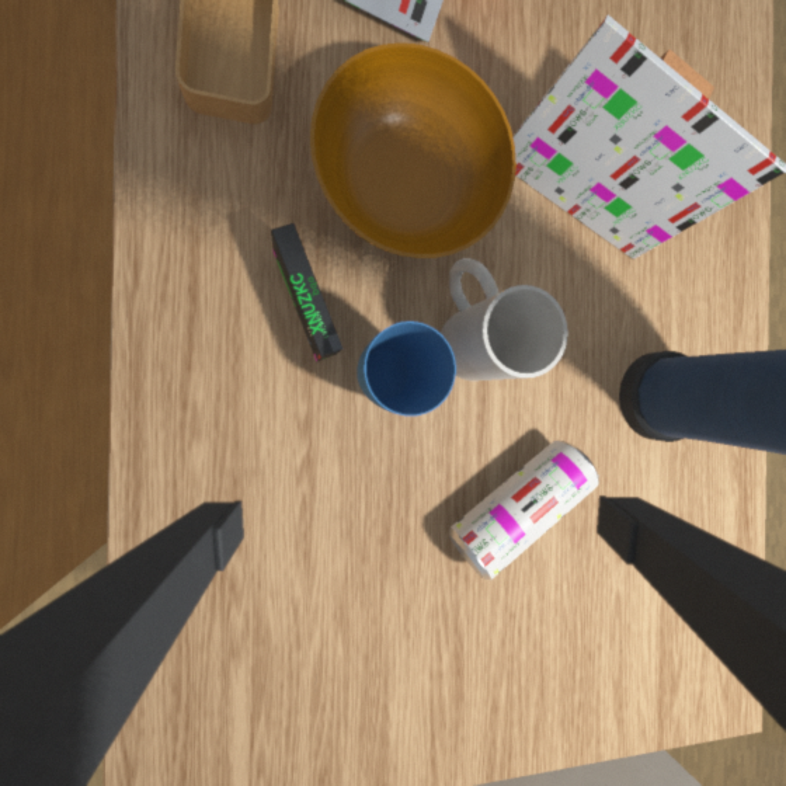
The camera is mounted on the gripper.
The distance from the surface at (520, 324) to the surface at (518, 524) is 0.166 meters.
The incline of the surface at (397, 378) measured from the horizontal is 1°.
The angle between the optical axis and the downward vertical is 13°.
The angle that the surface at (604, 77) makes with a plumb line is 13°.
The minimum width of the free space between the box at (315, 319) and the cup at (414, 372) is 0.014 meters.
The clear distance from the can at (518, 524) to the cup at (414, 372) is 0.111 meters.
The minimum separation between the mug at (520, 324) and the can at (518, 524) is 0.079 meters.
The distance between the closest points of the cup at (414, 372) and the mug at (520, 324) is 0.024 meters.
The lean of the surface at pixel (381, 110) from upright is 47°.
